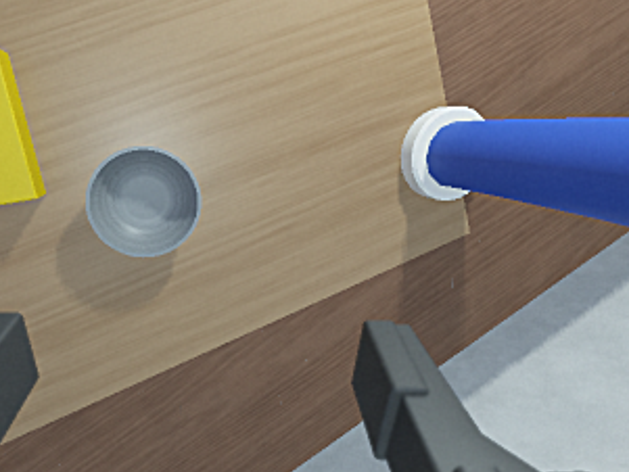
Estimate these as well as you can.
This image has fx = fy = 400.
How far does the bowl at 143,201 lie from the point of view of this shot, in cm? Just the number.
31.5
What's the distance from my viewpoint to the point at 115,358, in cm? Just the number.
34.2
How far from the camera would you say the point at 63,234 is, in cm? Just the number.
29.8
Is the point at 531,26 nearer the camera than the point at 571,389, or is it the reverse?
point at 531,26
Which is the closer of the two, the point at 251,168 or the point at 404,230?
point at 251,168
I'd like the distance from the camera to the point at 352,320. In cm, please. Just the number.
43.8
how far the point at 63,234 from the bowl at 143,201
In cm, please. Just the number.
7.2
Using depth, how far is the point at 531,26 from the point at 251,168, in cm? Just the number.
31.6
